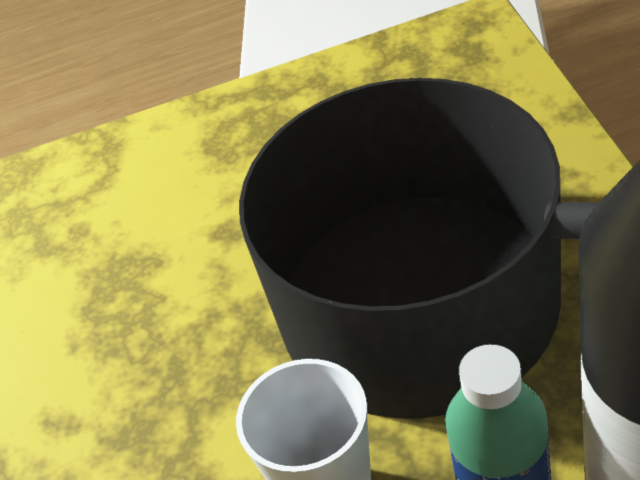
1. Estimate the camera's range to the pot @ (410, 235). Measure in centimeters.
84 centimeters
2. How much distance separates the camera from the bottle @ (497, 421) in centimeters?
58 centimeters
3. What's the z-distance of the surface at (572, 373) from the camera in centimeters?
74 centimeters
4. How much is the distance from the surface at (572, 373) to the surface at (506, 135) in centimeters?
16 centimeters
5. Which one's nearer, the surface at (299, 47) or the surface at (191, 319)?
the surface at (191, 319)
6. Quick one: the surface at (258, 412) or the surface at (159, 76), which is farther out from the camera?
the surface at (159, 76)
